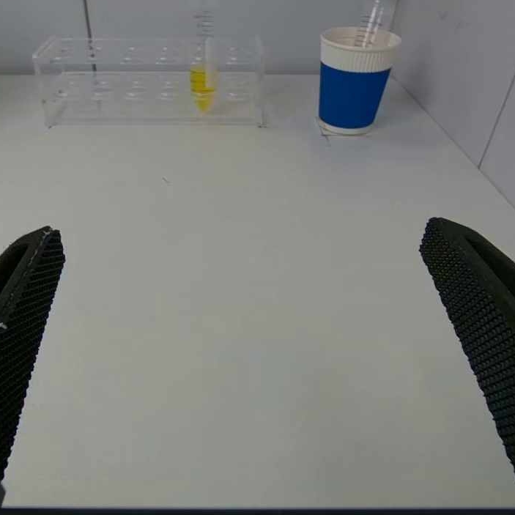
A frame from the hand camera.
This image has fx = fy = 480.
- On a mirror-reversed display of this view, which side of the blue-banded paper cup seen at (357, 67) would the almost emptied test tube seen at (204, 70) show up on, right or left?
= right
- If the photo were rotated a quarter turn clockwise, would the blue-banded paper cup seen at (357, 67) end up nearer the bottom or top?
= bottom
